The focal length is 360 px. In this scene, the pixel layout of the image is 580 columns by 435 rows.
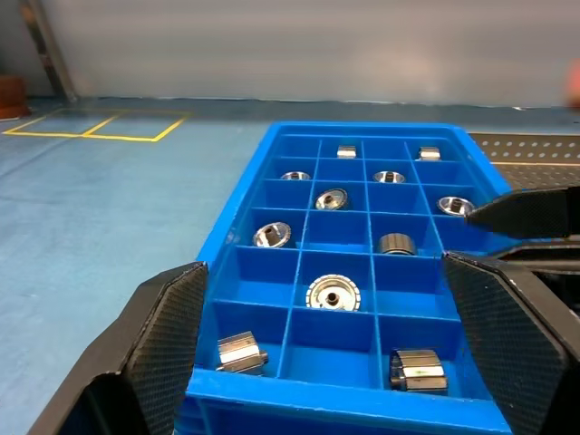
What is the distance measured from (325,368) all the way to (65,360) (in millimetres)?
176

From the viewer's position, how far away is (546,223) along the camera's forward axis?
0.596 ft

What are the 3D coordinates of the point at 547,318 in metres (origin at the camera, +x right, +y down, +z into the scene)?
(0.047, 0.018, 0.064)

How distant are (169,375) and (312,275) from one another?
203 mm

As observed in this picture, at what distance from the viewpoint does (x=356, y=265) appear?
0.868 ft

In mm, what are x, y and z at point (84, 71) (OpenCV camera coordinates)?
(-496, -357, 837)

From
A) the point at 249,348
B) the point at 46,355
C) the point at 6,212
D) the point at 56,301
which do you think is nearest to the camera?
the point at 249,348

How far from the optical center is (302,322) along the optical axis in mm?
223

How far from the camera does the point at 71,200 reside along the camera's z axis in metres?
0.43

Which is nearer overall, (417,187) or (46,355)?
(46,355)

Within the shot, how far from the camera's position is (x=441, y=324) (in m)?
0.21

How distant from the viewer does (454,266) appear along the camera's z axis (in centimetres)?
9.9

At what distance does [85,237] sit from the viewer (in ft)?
1.19

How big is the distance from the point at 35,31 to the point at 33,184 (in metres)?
0.52

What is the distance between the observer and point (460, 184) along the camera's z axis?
37.4cm

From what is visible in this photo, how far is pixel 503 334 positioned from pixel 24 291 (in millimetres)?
353

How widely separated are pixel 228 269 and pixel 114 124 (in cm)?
57.3

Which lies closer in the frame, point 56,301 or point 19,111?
point 56,301

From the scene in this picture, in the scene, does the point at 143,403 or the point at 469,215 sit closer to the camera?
the point at 143,403

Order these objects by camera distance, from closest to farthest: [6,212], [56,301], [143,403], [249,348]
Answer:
[143,403] → [249,348] → [56,301] → [6,212]

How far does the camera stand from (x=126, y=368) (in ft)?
0.20

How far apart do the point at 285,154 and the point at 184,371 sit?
38.8cm

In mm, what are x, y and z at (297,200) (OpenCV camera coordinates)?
(6, -20, 369)
